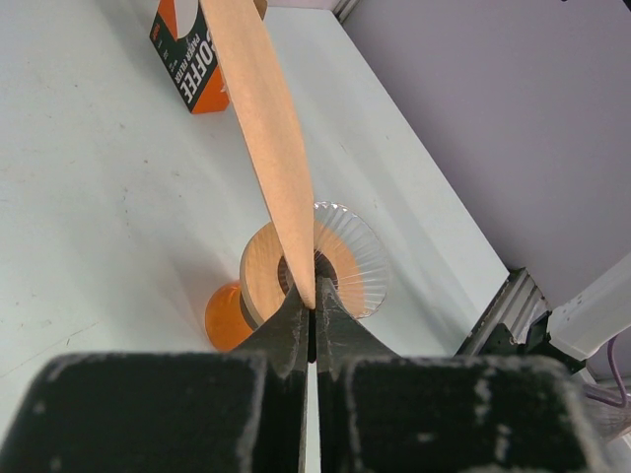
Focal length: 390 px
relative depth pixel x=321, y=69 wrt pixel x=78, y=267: 0.373m
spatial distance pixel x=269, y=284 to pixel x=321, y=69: 0.564m
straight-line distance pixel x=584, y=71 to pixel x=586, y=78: 0.013m
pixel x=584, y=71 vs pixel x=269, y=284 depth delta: 0.364m
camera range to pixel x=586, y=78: 0.676m
